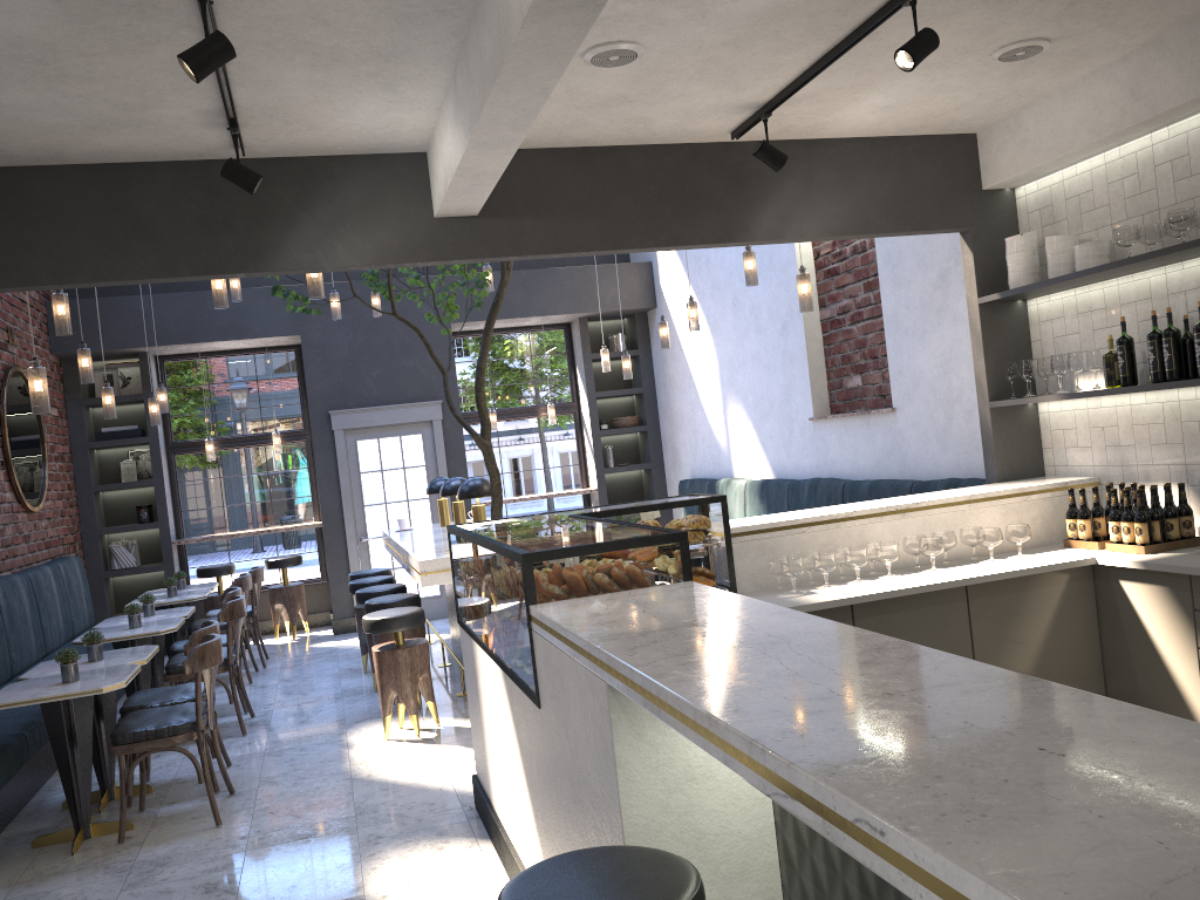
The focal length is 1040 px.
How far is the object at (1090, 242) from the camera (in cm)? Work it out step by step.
Edges: (1074, 244), (1110, 245)
True size ≈ 17.0 cm
Size in pixels = sqrt((1110 - 1074)^2 + (245 - 244)^2) = 36 px
Depth = focal length * true size / size in pixels = 1040 * 17.0 / 36 = 491.1 cm
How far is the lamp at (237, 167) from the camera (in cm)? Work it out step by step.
Edges: (224, 161), (260, 183)
True size ≈ 16.4 cm
Size in pixels = sqrt((260 - 224)^2 + (183 - 161)^2) = 42 px
Depth = focal length * true size / size in pixels = 1040 * 16.4 / 42 = 406.1 cm
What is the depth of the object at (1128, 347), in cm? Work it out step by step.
Edges: (1122, 316), (1129, 386)
True size ≈ 32.0 cm
Size in pixels = sqrt((1129 - 1122)^2 + (386 - 316)^2) = 70 px
Depth = focal length * true size / size in pixels = 1040 * 32.0 / 70 = 475.4 cm
